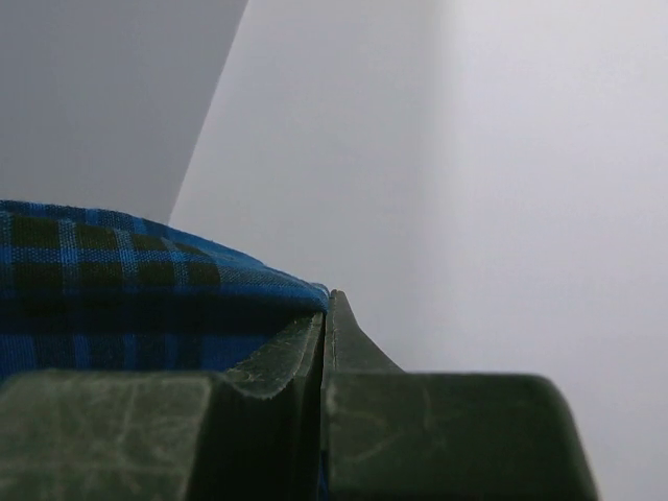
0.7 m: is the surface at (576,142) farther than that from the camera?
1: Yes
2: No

2

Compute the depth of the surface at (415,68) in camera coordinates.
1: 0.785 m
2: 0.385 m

2

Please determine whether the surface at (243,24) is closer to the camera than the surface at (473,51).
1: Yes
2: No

2

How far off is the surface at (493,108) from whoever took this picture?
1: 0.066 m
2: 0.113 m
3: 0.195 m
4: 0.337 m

4

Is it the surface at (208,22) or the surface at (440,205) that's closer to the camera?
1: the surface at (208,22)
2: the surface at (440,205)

2

